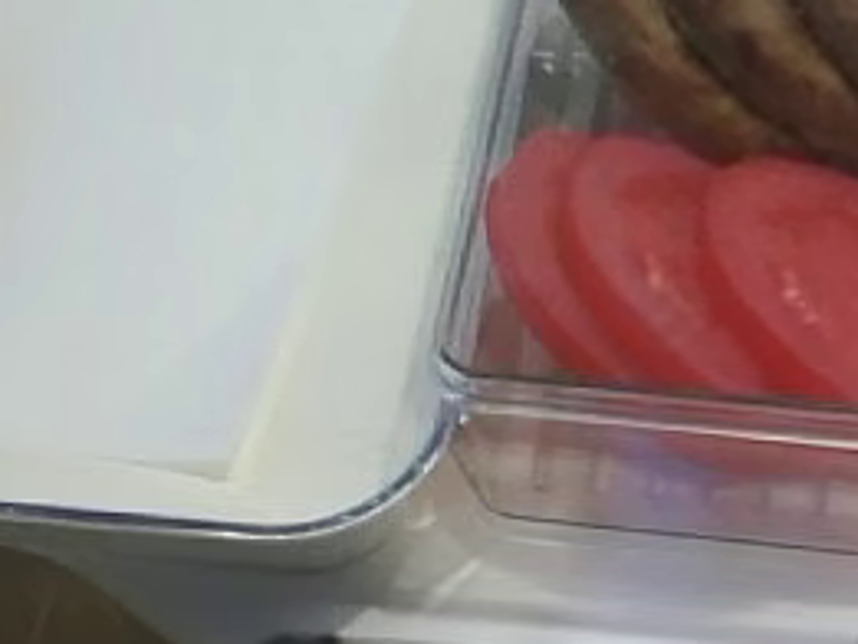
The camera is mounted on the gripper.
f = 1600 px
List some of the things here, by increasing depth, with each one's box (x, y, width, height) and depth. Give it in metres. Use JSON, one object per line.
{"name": "red tomato slice", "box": [487, 128, 147, 253], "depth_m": 0.296}
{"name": "red tomato slice", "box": [562, 135, 204, 259], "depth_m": 0.300}

